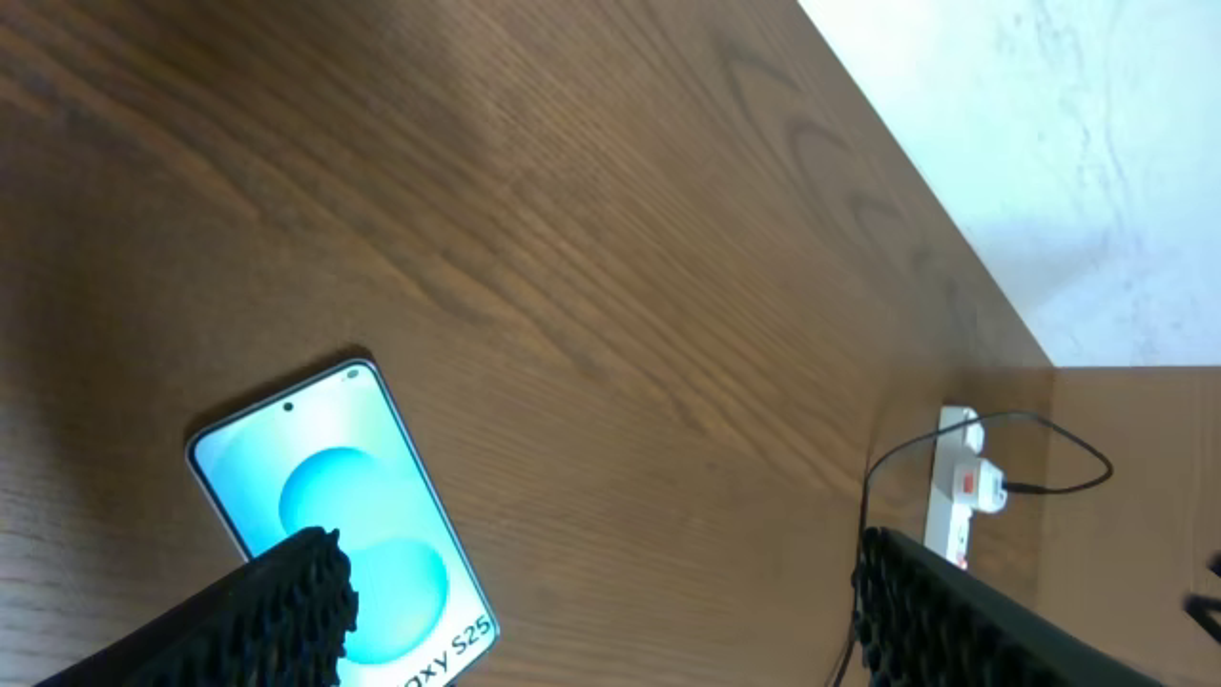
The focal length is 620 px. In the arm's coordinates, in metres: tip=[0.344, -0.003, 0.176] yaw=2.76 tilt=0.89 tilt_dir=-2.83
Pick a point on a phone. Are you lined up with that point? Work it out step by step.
Phone: at (313, 499)
Spot straight below the gripper: (275, 459)
Offset right in the image ~ 0.013 m
Offset up in the image ~ -0.015 m
Image right, in the arm's axes = (cos(yaw), sin(yaw)) = (cos(2.76), sin(2.76)) = (-0.928, 0.372)
Image up, in the arm's axes = (-sin(yaw), cos(yaw)) = (-0.372, -0.928)
Move = offset right * image right + offset up * image up = 0.013 * (-0.928, 0.372) + (-0.015) * (-0.372, -0.928) = (-0.006, 0.019) m
New position = tip + move = (0.344, -0.003) + (-0.006, 0.019) = (0.338, 0.016) m
Distance to move = sqrt((-0.006)**2 + 0.019**2) = 0.01992 m
Lined up (within 0.02 m)? 0.01992 < 0.02, so yes
